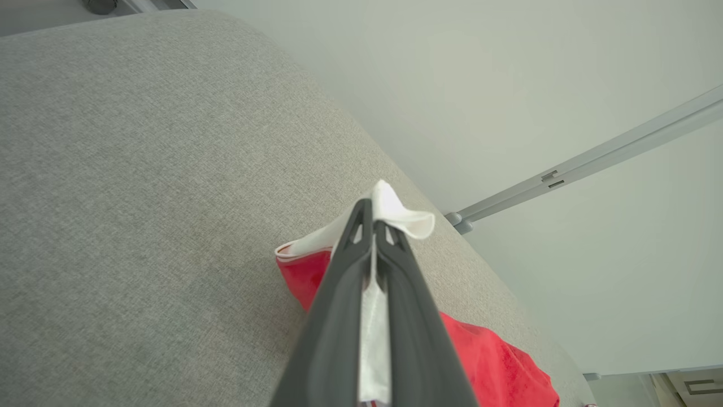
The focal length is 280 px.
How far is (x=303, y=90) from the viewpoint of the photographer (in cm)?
33.4

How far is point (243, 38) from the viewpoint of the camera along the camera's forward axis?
0.310 metres

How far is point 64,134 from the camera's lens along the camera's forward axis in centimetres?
15.7

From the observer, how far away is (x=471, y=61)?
0.536m

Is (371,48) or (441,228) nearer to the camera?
(441,228)

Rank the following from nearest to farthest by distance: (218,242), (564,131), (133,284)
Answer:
(133,284)
(218,242)
(564,131)

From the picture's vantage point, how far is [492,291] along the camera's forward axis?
0.425 metres

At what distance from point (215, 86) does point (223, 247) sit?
15.3cm

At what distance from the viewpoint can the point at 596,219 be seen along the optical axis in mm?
658

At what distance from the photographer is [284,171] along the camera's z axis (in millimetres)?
252

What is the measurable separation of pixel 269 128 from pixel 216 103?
5.0 cm

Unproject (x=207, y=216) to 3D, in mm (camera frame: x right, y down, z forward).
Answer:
(-107, 15, 191)

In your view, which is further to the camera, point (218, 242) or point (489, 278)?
point (489, 278)

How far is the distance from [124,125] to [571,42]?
64.2 cm

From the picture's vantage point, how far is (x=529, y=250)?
776 millimetres

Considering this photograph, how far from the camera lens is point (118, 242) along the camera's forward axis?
152mm

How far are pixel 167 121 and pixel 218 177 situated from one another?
56mm

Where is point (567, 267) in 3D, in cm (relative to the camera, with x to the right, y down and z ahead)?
(59.0, 20.8, 77.1)

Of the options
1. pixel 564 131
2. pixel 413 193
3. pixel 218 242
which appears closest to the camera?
pixel 218 242

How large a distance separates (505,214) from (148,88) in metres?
0.774

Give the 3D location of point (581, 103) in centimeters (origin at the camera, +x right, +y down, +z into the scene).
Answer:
(42.5, -17.6, 51.8)

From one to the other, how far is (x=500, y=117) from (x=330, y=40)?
0.400 metres
